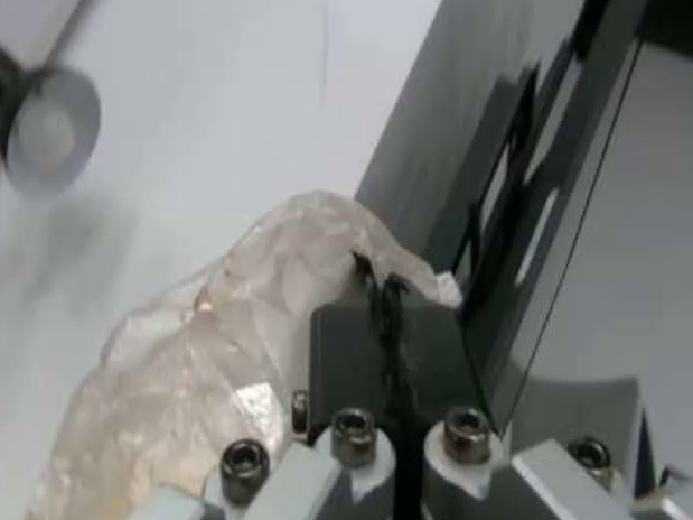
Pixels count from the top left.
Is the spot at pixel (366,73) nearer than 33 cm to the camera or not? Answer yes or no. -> No
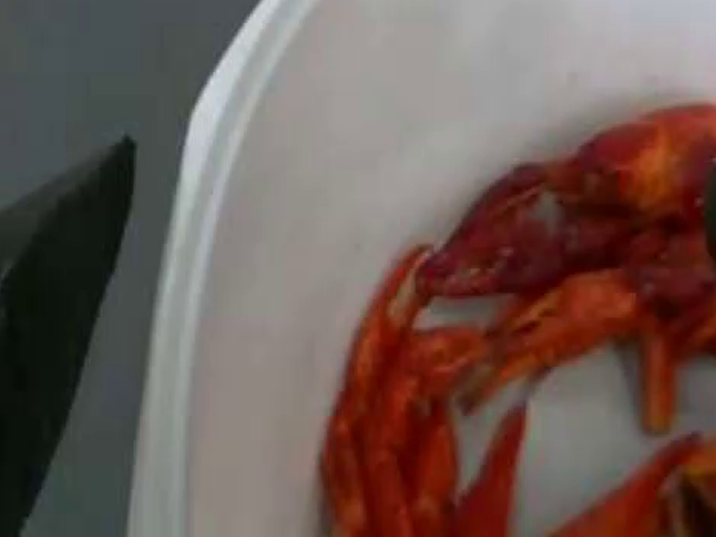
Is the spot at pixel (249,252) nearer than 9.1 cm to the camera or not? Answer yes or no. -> No
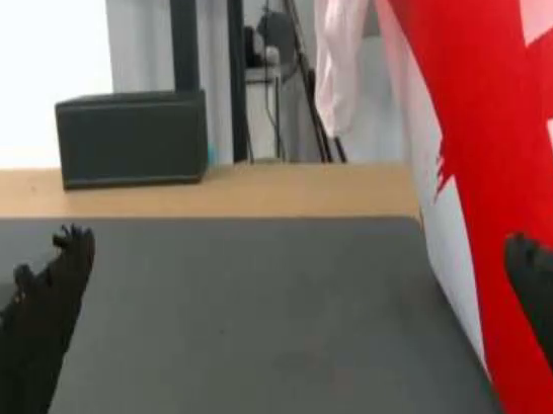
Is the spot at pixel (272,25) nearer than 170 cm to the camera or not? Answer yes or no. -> No
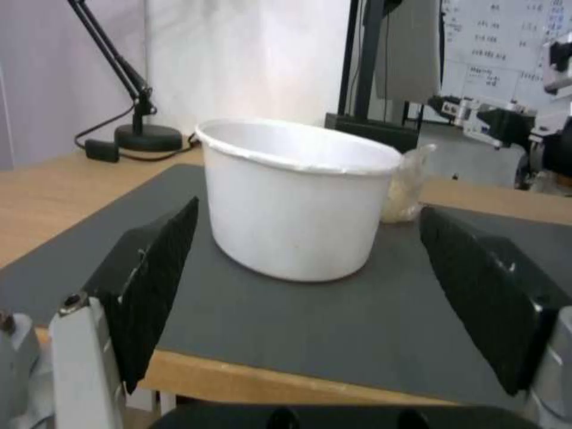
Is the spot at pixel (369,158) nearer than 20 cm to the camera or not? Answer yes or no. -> No
